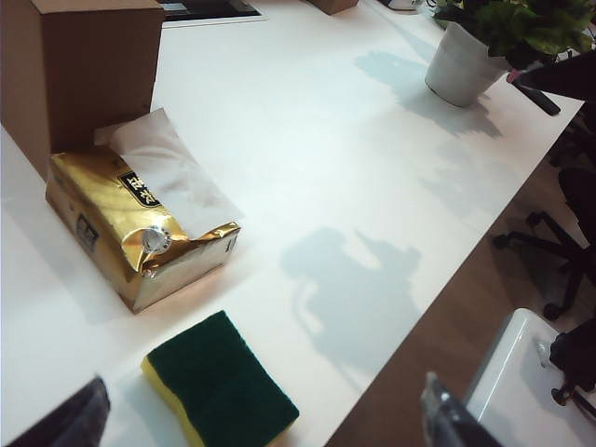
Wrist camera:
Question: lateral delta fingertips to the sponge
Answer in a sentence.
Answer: For the fingers to line up with the sponge, the hand should shift 48 millimetres to the left.

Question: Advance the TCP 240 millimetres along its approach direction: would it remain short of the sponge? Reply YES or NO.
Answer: NO

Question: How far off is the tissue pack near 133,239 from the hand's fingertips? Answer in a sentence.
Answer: The gap from the gripper tips to the tissue pack near 133,239 is around 259 millimetres.

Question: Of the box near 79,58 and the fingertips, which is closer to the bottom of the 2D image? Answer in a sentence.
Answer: The fingertips are nearer the bottom of the 2D image than the box near 79,58.

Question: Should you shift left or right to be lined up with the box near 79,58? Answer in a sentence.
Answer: Compared with the jaws, the box near 79,58 is off to the left.

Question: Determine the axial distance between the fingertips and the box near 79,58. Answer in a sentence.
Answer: Only counting the approach direction, the box near 79,58 is forward of the fingertip plane by 257 millimetres.

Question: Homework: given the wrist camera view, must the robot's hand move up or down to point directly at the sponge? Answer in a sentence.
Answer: In image space, the end effector points at the sponge after moving down.

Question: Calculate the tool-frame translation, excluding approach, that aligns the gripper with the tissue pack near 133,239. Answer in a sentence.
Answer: To center the tissue pack near 133,239 on the tool axis, the gripper moves 124 millimetres to the left and 87 millimetres down.

